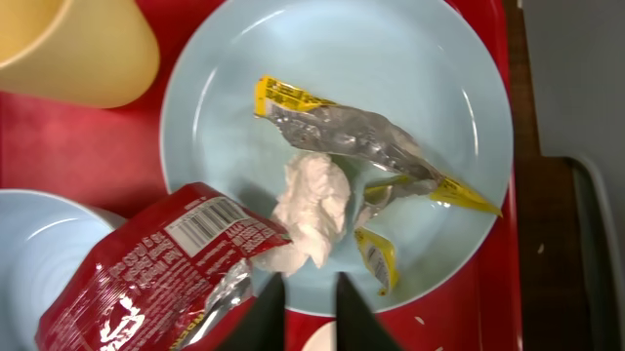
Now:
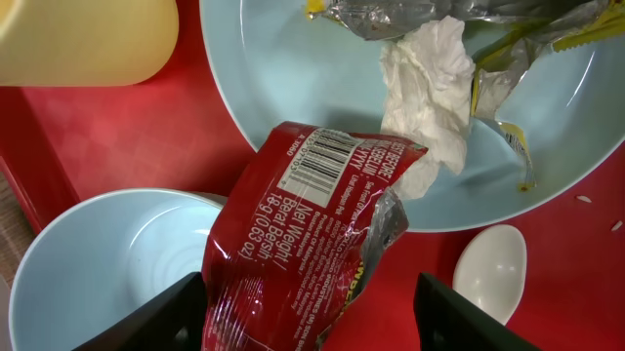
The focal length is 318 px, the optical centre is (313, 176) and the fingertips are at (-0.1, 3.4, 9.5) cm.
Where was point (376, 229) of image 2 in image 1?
[223, 287]
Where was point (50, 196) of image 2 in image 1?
out of view
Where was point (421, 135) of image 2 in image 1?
[297, 228]
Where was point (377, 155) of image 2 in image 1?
[249, 232]
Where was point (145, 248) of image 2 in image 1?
[39, 247]
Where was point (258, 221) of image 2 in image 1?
[136, 250]
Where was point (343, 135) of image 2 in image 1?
[236, 208]
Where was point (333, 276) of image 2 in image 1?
[175, 313]
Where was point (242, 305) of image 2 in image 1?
[91, 313]
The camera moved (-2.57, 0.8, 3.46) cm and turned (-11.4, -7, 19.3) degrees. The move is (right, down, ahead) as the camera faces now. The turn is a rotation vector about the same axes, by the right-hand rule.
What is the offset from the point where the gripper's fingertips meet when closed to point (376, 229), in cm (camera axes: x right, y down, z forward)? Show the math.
In image 1: (223, 287)
Lens distortion: small
With the camera's turn undone = (223, 287) rotated by (11.4, 7, -19.3) degrees = (295, 235)
Shift in x = 295 - 376 = -81 px
Pixels from centre = 295 - 313 = -18 px
Depth = (focal length × move right - pixels from centre × move ahead) / shift = (318 × (-2.57) - (-18) × 3.46) / (-81) = (-817.26 - (-62.28)) / (-81) = -754.98 / (-81) = 9.3 cm
Right of the camera = (x - centre x) × depth / focal length = (376 - 313) × 9.3 / 318 = 1.8 cm
Down from the camera = (y - centre y) × depth / focal length = (229 - 176) × 9.3 / 318 = 1.6 cm
Offset = (right, down, depth) - fingertips = (1.8, 1.6, 9.3) - (-0.1, 3.4, 9.5) = (1.9, -1.8, -0.2) cm
Between the fingers? maybe
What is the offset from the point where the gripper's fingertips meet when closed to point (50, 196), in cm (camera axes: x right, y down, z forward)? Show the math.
In image 1: out of view, so can't triangulate
Depth ≈ 15.3 cm
Right of the camera ≈ -12.8 cm
Down from the camera ≈ 1.0 cm
Offset = (right, down, depth) - fingertips = (-12.8, 1.0, 15.3) - (-0.1, 3.4, 9.5) = (-12.7, -2.4, 5.8) cm
Between the fingers? no
